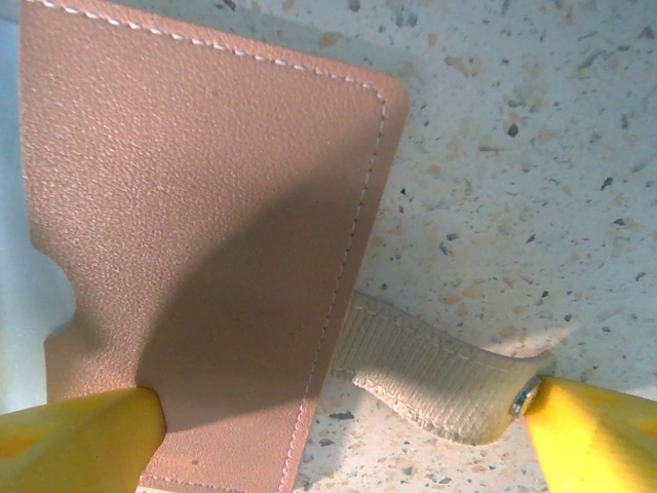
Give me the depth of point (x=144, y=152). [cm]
Around 7.0cm
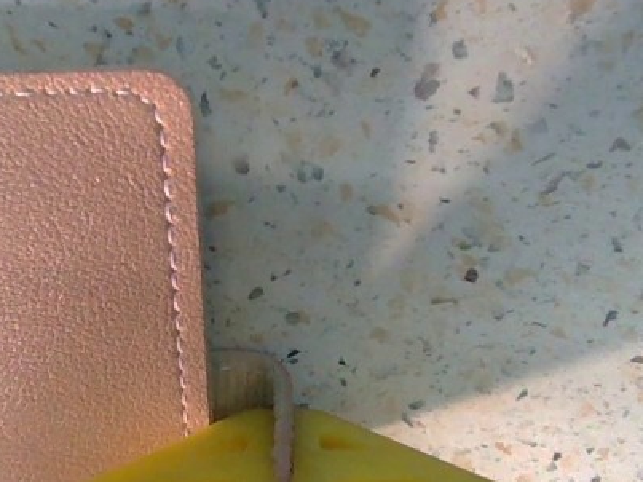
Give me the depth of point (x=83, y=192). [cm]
Around 7.2cm
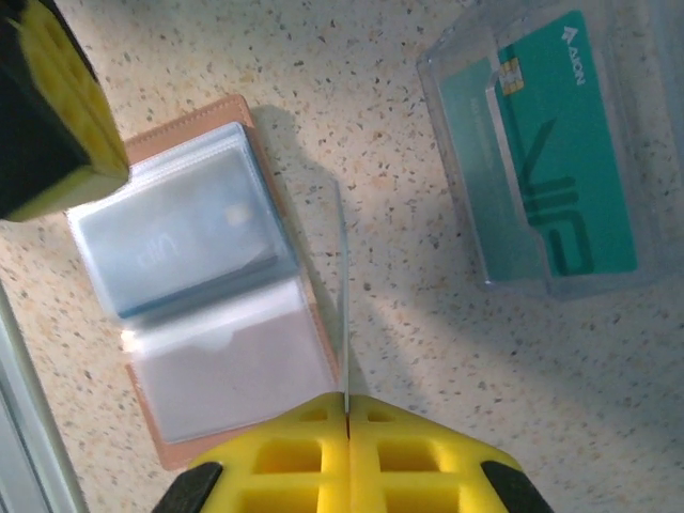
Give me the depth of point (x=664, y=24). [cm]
Around 16.3cm
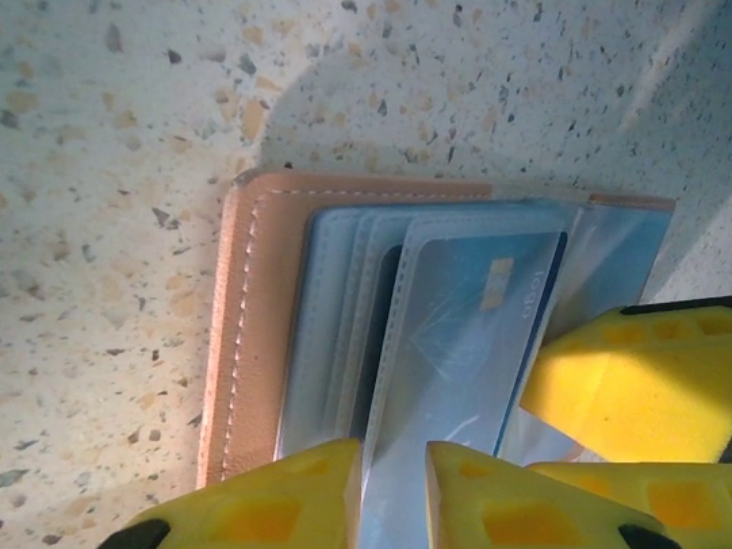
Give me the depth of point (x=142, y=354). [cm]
Around 7.8cm
